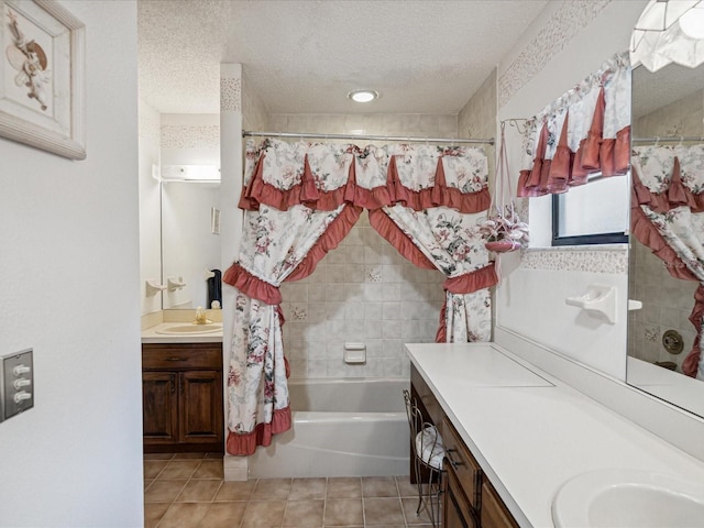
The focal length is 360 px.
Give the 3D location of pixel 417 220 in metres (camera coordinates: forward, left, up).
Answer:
(2.19, -0.40, 0.27)

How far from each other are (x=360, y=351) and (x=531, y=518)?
2227mm

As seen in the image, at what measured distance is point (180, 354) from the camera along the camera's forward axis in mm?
2490

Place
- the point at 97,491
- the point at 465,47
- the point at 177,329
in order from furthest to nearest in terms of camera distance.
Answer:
the point at 177,329 → the point at 465,47 → the point at 97,491

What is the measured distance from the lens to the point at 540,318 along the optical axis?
67.7 inches

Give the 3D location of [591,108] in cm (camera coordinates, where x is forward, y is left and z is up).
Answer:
(132, -89, 58)

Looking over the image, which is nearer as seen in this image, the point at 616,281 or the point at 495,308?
the point at 616,281

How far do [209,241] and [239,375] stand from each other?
1.31 metres

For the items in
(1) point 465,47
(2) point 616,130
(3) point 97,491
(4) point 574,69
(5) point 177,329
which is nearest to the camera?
(3) point 97,491

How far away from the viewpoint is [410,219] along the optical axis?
2.17 meters

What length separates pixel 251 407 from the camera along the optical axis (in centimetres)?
211

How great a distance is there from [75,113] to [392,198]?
5.24 ft

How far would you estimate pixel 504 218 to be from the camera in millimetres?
1849

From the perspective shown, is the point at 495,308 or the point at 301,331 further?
the point at 301,331

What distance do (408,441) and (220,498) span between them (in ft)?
3.85

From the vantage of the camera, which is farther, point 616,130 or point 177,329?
point 177,329

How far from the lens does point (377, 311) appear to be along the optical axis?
2.97m

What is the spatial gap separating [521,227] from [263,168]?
145cm

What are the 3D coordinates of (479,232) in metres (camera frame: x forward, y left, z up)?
(2.18, -0.77, 0.19)

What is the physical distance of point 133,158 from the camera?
3.59 feet

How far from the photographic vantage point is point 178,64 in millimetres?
2195

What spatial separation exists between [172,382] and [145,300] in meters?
0.71

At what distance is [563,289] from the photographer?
1557mm
